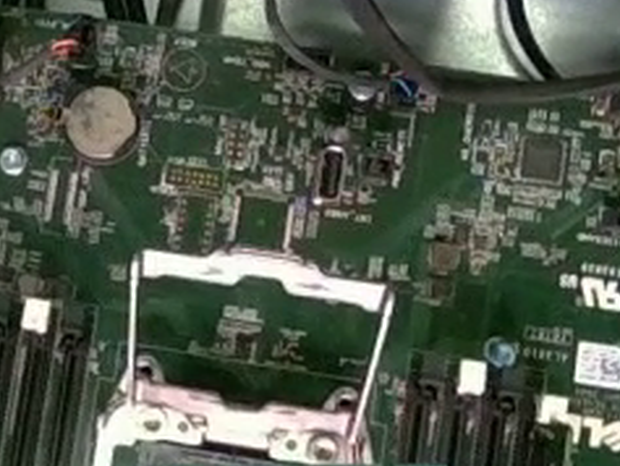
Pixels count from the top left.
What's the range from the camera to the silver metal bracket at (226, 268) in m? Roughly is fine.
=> 0.29 m from the camera.
